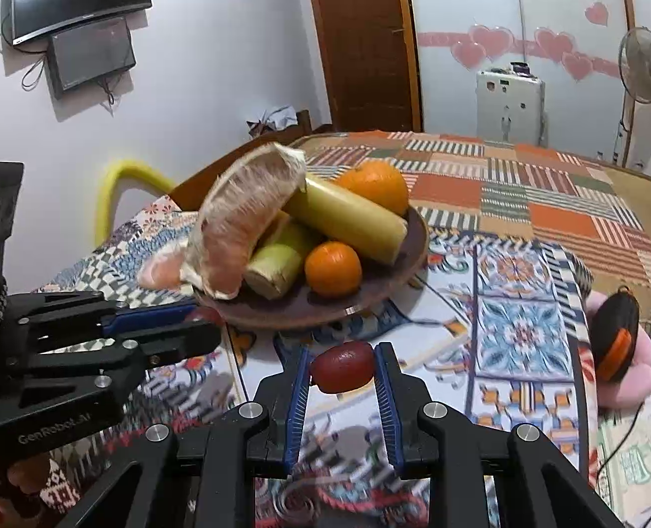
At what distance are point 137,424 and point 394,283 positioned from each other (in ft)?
0.622

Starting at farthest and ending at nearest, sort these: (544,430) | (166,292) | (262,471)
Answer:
(166,292)
(544,430)
(262,471)

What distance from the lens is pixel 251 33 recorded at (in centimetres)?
166.5

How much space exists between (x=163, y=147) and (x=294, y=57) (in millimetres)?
1509

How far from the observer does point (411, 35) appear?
4.810 feet

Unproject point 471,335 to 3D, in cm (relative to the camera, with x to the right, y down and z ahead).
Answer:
(9.1, 4.4, 17.3)

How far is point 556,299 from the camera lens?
0.176 metres

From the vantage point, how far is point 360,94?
242.8 centimetres

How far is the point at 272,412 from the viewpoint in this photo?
3.05 inches

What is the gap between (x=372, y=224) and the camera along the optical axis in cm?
20.0

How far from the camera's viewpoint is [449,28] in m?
1.373

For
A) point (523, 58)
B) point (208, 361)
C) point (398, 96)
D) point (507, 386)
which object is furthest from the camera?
point (398, 96)

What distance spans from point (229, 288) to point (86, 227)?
4.127 feet

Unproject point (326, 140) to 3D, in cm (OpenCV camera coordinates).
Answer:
(0.0, -52.5, 124.4)

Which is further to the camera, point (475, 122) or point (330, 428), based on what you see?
point (475, 122)

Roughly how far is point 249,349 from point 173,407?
65 mm

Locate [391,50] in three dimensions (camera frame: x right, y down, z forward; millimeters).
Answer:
(517, -1765, 2050)

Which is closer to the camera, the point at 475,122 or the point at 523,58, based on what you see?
the point at 523,58

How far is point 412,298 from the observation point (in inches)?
8.22

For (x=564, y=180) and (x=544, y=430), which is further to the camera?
(x=564, y=180)

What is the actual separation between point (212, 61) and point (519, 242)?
6.230 feet

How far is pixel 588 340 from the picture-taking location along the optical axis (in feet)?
0.466
